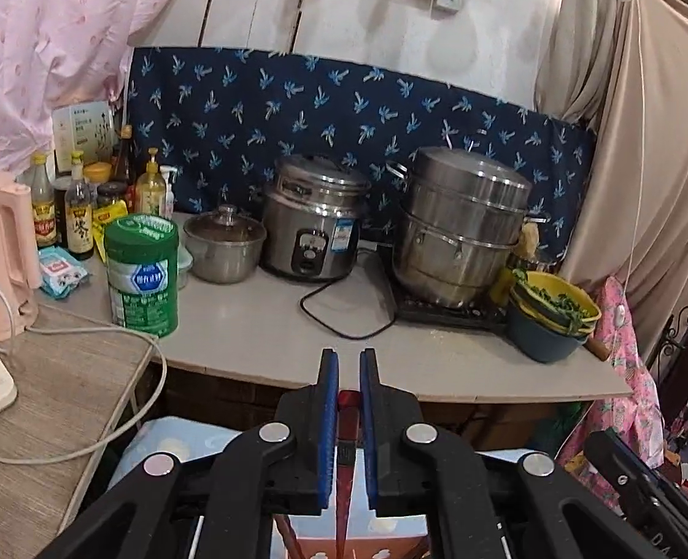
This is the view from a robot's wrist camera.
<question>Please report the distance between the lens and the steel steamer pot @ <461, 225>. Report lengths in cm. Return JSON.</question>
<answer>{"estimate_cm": 72.8}</answer>
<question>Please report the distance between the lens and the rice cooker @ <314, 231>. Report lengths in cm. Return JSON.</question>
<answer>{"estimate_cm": 80.5}</answer>
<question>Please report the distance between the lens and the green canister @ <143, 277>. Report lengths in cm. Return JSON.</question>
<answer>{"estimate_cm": 51.6}</answer>
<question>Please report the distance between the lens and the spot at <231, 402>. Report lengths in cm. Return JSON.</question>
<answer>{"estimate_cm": 71.5}</answer>
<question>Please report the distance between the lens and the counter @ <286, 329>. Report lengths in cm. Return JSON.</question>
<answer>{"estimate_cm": 70.5}</answer>
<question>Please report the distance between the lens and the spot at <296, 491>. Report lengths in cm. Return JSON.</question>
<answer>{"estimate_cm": 6.9}</answer>
